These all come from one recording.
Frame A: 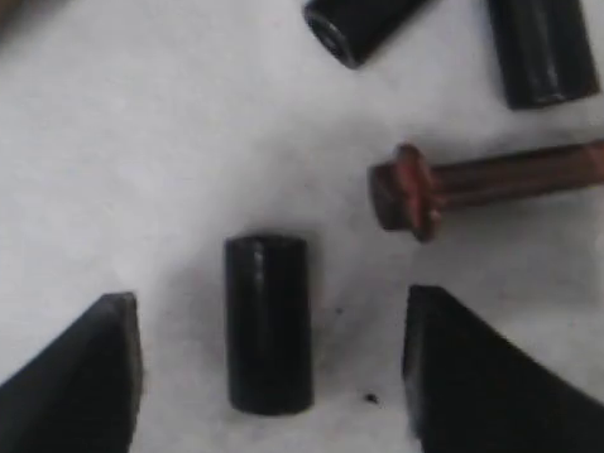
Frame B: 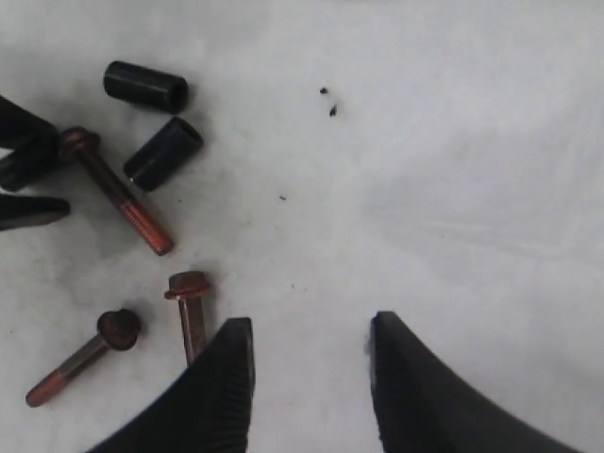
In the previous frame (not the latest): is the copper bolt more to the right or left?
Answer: right
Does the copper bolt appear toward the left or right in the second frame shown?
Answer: left
